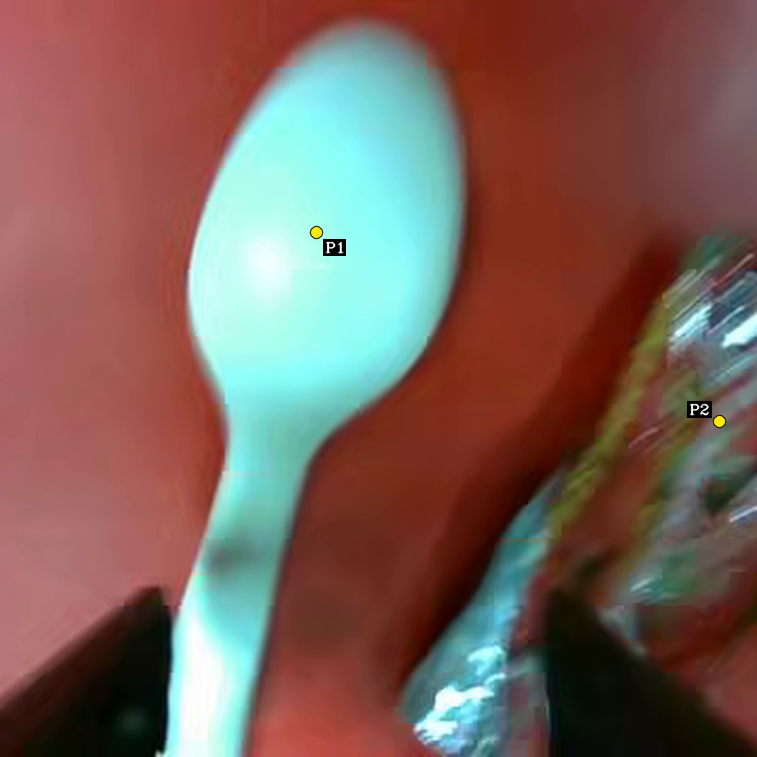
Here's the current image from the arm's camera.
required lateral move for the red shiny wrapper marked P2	right
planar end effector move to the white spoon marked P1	5 mm to the left and 51 mm up
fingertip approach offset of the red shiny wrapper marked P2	22 mm
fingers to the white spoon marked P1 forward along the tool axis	15 mm
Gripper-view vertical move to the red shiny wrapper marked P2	up
